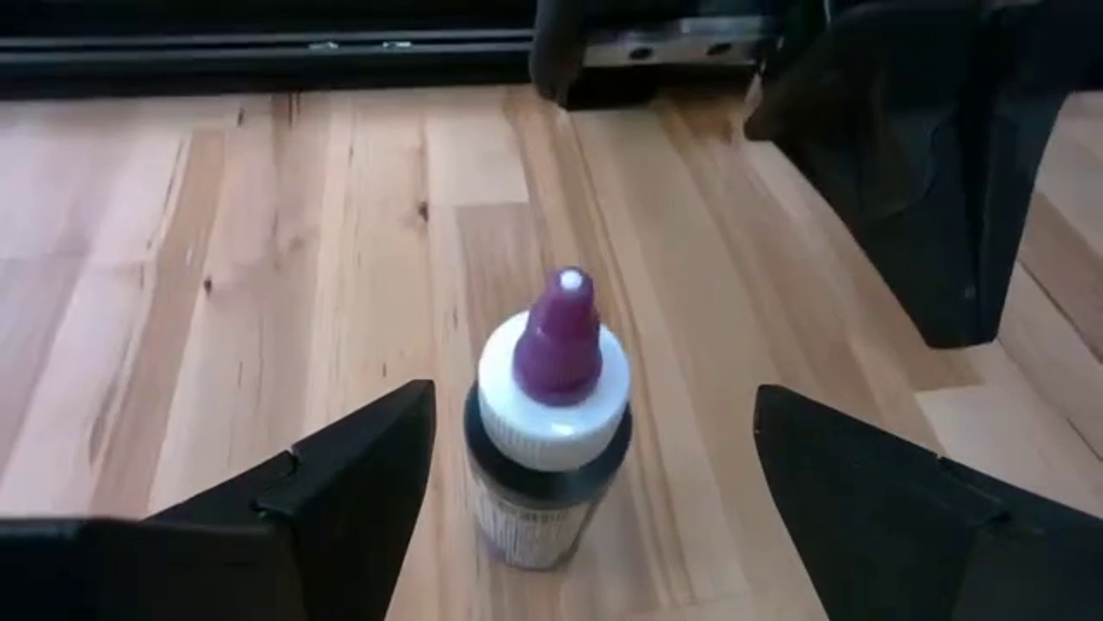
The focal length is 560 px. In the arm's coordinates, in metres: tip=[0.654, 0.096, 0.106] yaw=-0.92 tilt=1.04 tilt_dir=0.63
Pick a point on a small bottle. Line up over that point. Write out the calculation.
Small bottle: at (550, 439)
Going straight down, the gripper lands at: (607, 412)
Offset right in the image ≈ -0.011 m
Offset up in the image ≈ -0.012 m
Image right, in the arm's axes = (cos(yaw), sin(yaw)) = (cos(-0.92), sin(-0.92)) = (0.606, -0.796)
Image up, in the arm's axes = (-sin(yaw), cos(yaw)) = (0.796, 0.606)
Move = offset right × image right + offset up × image up = -0.011 × (0.606, -0.796) + (-0.012) × (0.796, 0.606) = (-0.016, 0.001) m
Target = tip + move = (0.654, 0.096) + (-0.016, 0.001) = (0.638, 0.097) m
Length of the move = √((-0.016)² + 0.001²) = 0.016 m
Lined up already (within 0.02 m)? 0.016 < 0.02, so yes
